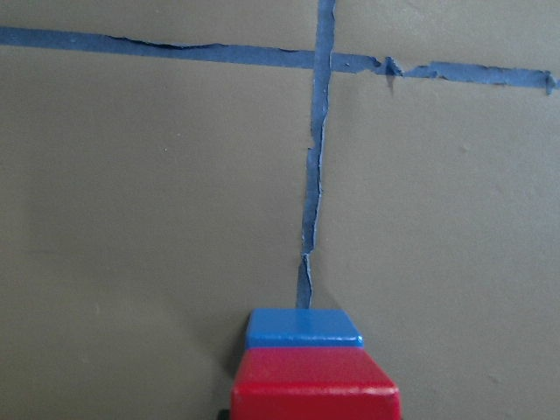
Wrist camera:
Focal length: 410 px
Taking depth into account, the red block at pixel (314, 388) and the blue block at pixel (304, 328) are 5.3cm apart.
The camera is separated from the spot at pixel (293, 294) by 21.8cm.
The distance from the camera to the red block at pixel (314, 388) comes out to 12.8cm.
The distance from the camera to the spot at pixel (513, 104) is 22.0cm.
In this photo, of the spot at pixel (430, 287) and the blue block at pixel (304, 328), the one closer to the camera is the blue block at pixel (304, 328).
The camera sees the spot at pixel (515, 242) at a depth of 22.1cm.
